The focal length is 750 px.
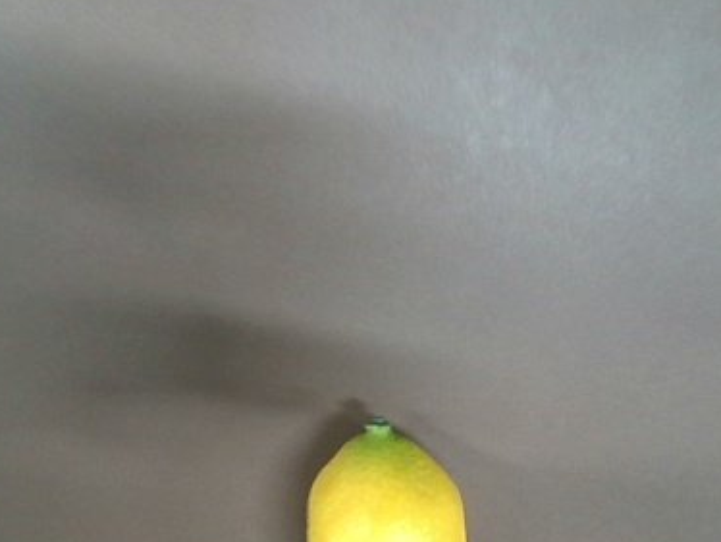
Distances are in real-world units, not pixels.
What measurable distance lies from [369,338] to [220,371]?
58mm

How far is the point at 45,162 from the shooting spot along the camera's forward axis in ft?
0.866

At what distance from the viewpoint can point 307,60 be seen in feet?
0.841

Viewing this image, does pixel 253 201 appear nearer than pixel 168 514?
Yes

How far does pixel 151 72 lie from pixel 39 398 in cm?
13.0

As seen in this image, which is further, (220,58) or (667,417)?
(667,417)

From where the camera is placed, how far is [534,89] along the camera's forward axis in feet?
0.846

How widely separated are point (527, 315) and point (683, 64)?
0.099 m

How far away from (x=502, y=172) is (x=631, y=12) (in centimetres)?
6.6

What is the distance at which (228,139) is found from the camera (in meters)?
0.262

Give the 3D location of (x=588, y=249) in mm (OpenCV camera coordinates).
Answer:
(82, -7, 269)

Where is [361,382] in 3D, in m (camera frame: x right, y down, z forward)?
(0.000, 0.042, 0.280)

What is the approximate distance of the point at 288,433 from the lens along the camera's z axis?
28.5cm

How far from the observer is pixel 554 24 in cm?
25.3

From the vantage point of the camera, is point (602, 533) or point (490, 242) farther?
point (602, 533)

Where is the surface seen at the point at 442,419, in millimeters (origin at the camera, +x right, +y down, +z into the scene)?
(31, 57, 283)

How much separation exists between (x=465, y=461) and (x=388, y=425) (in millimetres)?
40

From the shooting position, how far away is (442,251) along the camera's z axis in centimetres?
27.0

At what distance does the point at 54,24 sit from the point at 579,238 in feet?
0.641

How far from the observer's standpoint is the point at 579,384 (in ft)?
0.917

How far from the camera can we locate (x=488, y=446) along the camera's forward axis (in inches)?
11.21
